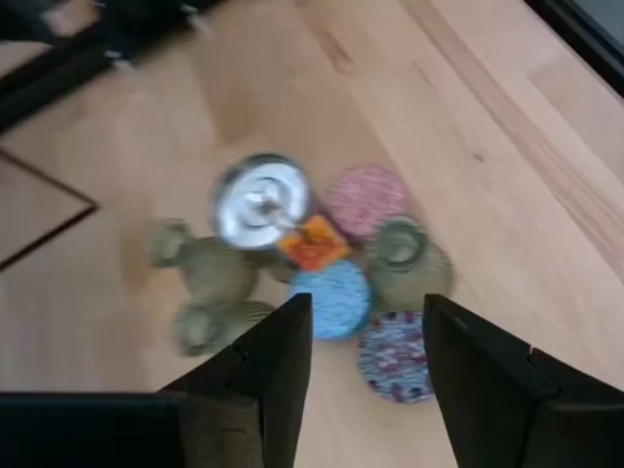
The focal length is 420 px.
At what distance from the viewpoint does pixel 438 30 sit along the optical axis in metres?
0.419

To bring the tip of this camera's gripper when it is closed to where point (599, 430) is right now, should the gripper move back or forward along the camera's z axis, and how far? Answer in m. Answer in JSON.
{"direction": "back", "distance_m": 0.064}

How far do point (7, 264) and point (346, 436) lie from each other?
0.420 m

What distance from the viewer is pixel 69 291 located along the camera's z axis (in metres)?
0.440

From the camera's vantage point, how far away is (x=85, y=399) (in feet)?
0.117

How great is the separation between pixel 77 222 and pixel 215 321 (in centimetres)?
27.6

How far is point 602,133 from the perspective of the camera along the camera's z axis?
338mm

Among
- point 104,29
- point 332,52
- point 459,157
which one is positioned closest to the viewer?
point 459,157

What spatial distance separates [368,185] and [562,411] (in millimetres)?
294

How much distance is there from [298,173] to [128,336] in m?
0.238

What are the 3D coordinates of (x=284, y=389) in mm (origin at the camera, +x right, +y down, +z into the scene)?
(-5, 26, 71)

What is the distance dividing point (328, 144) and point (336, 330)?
188 mm

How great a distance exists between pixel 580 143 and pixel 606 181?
0.039m

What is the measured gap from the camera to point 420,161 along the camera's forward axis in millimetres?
375

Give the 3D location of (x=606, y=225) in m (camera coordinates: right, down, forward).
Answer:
(0.226, -0.007, 0.312)

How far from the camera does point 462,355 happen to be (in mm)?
79

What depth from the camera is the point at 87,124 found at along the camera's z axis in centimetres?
52.2

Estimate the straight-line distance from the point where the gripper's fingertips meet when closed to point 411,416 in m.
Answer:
0.236

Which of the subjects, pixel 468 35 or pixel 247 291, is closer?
pixel 247 291

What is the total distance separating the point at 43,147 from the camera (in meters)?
0.530

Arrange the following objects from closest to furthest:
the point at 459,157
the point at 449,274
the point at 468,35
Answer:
1. the point at 449,274
2. the point at 459,157
3. the point at 468,35

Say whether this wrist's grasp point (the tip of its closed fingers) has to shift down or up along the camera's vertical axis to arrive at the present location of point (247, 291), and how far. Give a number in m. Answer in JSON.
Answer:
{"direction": "down", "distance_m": 0.031}

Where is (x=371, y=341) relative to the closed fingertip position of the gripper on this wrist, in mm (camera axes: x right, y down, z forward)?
(27, 55, 184)

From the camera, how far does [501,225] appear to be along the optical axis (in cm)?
33.5

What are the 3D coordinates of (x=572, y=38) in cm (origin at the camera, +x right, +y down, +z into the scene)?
(23.8, -17.9, 37.4)

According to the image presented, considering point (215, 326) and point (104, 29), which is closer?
point (215, 326)

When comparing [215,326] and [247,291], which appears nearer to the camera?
[215,326]
